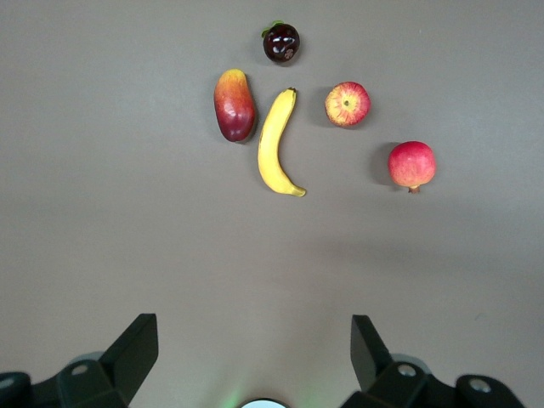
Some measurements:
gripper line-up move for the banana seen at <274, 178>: Right: 1.0cm, up: 7.7cm.
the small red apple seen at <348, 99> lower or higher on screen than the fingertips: Higher.
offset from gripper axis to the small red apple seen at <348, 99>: Right: 12.8cm, up: 20.2cm.
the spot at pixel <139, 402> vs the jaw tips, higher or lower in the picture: Lower.
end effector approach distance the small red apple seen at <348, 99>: 37.9cm.
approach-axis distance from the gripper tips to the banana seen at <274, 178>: 43.3cm.
